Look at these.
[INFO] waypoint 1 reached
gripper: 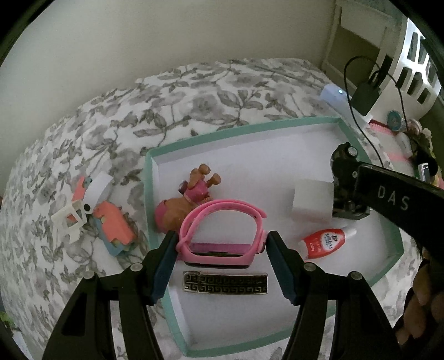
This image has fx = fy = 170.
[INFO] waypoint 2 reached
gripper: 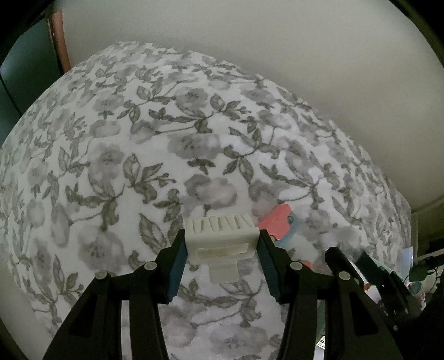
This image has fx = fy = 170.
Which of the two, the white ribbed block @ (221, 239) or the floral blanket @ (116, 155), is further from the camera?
the floral blanket
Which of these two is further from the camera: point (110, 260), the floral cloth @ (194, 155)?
the floral cloth @ (194, 155)
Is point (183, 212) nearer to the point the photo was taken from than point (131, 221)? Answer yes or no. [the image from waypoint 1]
yes
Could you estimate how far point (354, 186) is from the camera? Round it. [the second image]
0.27 m
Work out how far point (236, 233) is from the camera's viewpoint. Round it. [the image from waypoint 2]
0.11 m
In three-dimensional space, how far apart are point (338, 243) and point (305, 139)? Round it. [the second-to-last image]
0.15 m
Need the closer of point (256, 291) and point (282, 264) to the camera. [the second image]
point (282, 264)
